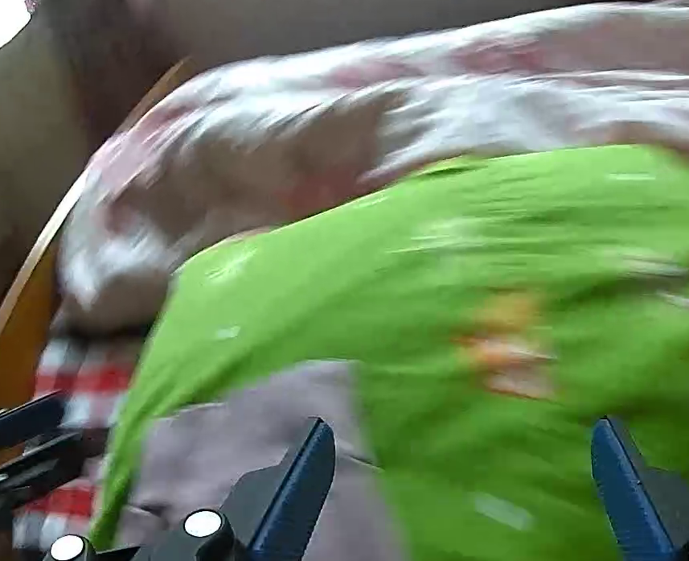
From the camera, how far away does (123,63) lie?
5.144 feet

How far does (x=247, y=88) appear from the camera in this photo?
2.465 ft

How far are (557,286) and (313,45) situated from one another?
1.69 meters

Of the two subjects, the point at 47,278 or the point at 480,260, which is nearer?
the point at 480,260

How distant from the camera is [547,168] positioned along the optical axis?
32.6 centimetres

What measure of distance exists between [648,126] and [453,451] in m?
0.41

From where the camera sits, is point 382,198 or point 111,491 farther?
point 382,198

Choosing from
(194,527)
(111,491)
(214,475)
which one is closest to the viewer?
(194,527)

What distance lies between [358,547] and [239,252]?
275 millimetres

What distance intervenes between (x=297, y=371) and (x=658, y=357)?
0.584 feet

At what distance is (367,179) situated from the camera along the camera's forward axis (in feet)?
1.78

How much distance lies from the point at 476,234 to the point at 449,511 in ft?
0.51

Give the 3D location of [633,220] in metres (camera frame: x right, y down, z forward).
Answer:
(0.166, -0.037, 0.251)

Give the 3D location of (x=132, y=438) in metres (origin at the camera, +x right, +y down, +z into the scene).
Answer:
(-0.154, 0.104, 0.313)

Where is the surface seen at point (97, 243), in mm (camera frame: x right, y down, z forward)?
(-366, -56, 662)

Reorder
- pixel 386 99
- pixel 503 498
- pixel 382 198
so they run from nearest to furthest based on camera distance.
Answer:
1. pixel 503 498
2. pixel 382 198
3. pixel 386 99

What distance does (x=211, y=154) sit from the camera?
615 millimetres

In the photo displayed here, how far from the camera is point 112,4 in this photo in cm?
142.8

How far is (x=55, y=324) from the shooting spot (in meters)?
0.66

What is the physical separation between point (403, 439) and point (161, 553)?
14.9cm

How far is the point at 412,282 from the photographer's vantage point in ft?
0.87

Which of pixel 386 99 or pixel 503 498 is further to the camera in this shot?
pixel 386 99

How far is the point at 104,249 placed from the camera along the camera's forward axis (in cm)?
64.8
